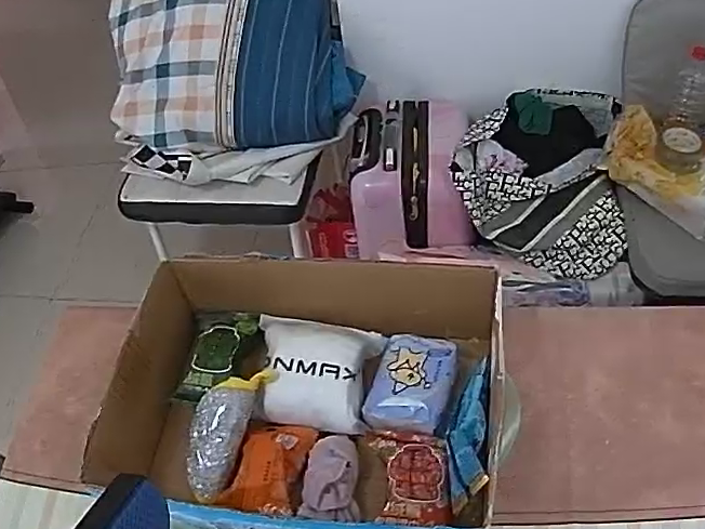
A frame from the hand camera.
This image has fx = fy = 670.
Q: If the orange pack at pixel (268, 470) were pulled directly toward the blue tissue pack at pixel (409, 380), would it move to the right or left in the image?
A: right
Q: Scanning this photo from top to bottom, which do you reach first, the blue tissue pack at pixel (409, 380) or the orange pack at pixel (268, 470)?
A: the blue tissue pack
